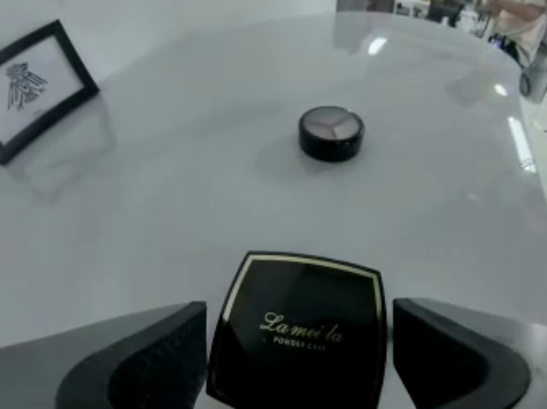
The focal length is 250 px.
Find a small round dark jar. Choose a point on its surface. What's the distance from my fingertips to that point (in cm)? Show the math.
Where the fingertips would meet: at (314, 297), depth ≈ 11.0 cm
Small round dark jar: at (331, 134), depth ≈ 17.3 cm
Forward = object depth − fingertip depth = 17.3 − 11.0 = 6.3 cm
Right of the fingertips ≈ 1.6 cm
Down from the fingertips ≈ -8.8 cm
Distance = √(forward² + right² + down²) = √(6.3² + 1.6² + (-8.8)²) = 10.9 cm
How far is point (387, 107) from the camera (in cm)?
23.3
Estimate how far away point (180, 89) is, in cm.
26.1
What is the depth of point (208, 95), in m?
0.247
